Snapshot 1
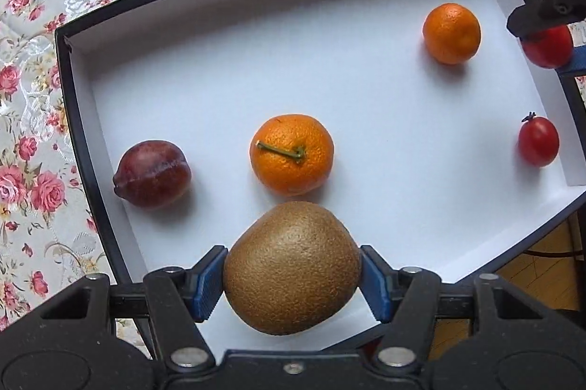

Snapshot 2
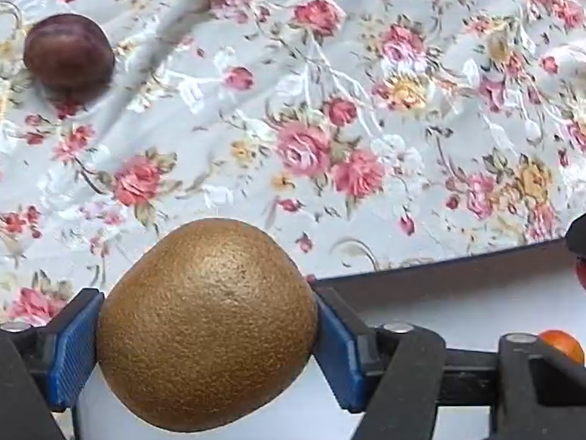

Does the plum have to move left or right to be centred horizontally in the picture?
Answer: Right.
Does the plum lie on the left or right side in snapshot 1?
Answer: Left.
